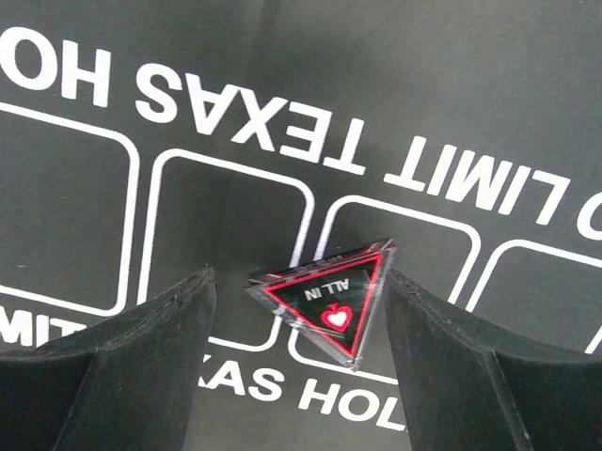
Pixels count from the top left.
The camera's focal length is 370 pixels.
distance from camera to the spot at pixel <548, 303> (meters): 0.178
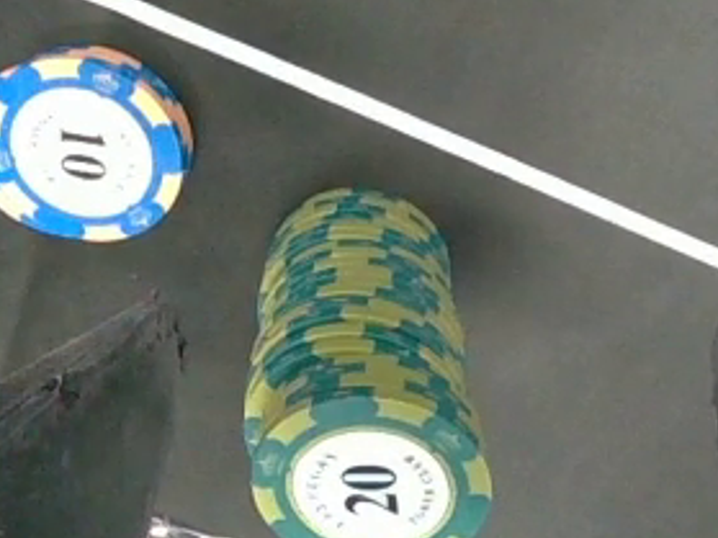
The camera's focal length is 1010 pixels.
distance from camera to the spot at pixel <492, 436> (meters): 0.247
